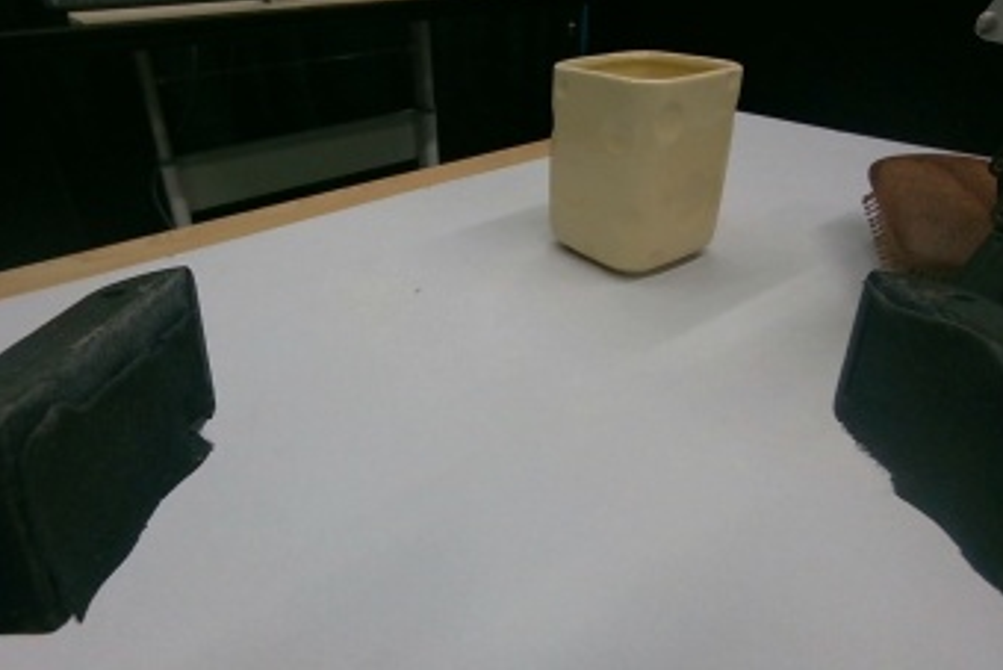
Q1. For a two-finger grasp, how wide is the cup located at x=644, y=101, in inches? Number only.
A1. 3.9

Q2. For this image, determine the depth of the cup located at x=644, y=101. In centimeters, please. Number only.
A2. 31.8

